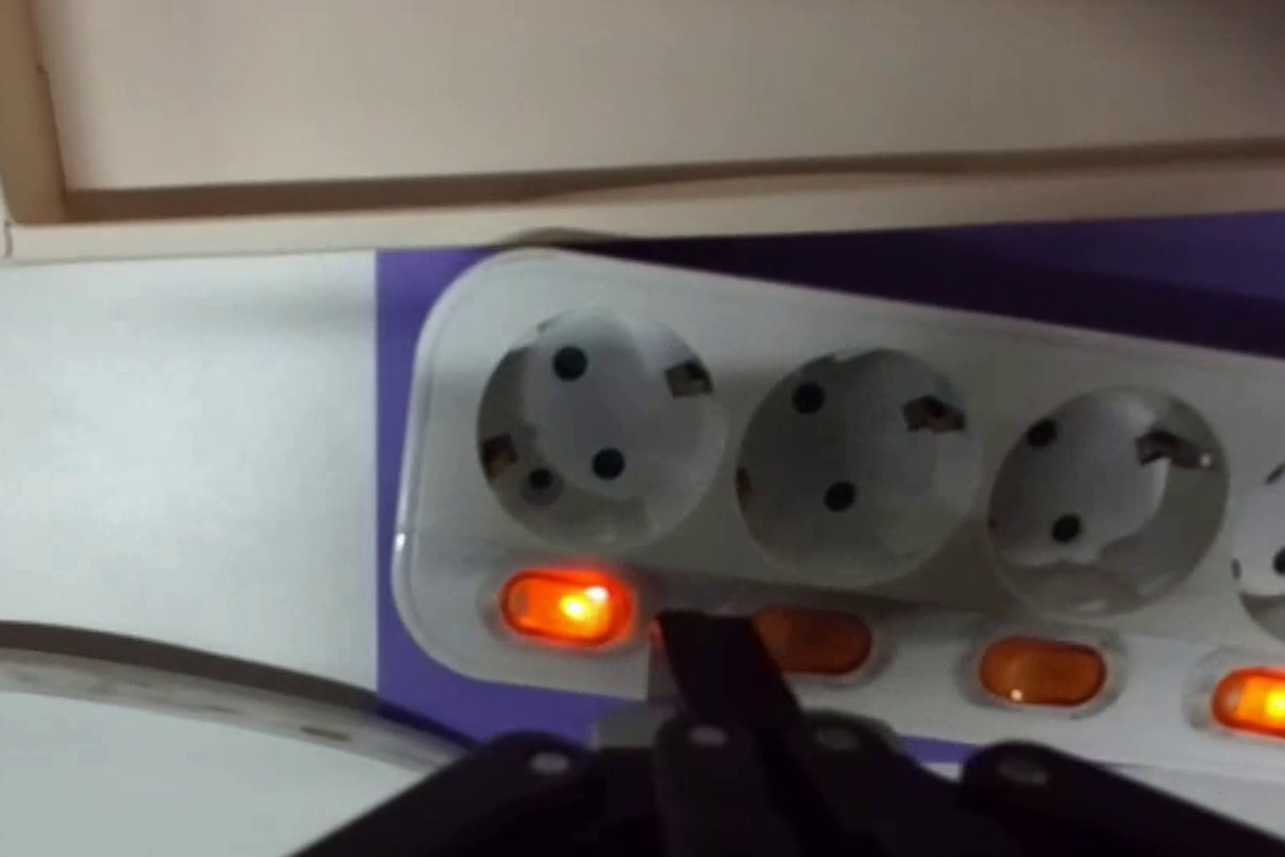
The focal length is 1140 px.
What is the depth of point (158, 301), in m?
0.211
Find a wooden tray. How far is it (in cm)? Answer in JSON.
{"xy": [205, 239], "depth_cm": 19.5}
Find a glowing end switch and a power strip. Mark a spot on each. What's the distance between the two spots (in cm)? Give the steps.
Glowing end switch: pixel (568, 605), depth ≈ 19.4 cm
Power strip: pixel (958, 575), depth ≈ 19.1 cm
Offset in the image plane ≈ 6.6 cm
Depth offset = 19.4 − 19.1 = 0.3 cm
Total distance = √(offset in the image plane² + depth offset²) = √(6.6² + 0.3²) = 6.6 cm
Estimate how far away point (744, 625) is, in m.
0.163
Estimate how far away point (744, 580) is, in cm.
19.1
